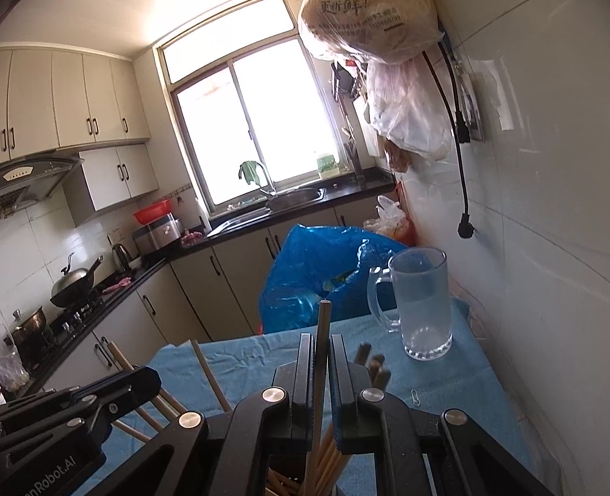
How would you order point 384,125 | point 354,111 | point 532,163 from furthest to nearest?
point 354,111
point 384,125
point 532,163

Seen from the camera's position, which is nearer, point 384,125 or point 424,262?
point 424,262

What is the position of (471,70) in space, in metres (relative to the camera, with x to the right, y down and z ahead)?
(0.253, -0.288, 0.289)

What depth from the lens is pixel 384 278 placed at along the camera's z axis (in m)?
0.358

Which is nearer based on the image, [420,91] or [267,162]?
[420,91]

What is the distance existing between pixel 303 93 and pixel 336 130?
0.384 meters

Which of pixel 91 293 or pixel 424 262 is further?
pixel 91 293

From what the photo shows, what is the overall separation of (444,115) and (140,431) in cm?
82.8

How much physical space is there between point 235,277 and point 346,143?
110.9cm

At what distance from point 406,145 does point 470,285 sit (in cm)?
37.6

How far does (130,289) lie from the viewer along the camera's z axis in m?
1.202

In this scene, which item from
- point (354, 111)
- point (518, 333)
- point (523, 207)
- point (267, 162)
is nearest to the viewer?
point (523, 207)

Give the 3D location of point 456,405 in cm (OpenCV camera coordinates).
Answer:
(18.6, 19.0, 24.8)

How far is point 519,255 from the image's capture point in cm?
32.7

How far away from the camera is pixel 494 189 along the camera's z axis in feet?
1.197

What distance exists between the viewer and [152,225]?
147.5 cm

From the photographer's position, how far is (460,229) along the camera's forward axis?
1.632ft

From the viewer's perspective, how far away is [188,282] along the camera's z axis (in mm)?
1620

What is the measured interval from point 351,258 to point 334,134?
52.18 inches

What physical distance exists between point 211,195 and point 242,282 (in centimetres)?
92.5

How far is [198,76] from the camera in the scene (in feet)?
5.712

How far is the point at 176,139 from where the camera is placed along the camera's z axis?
184.0 cm

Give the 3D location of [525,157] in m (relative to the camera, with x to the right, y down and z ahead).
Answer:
(0.291, -0.131, 0.254)
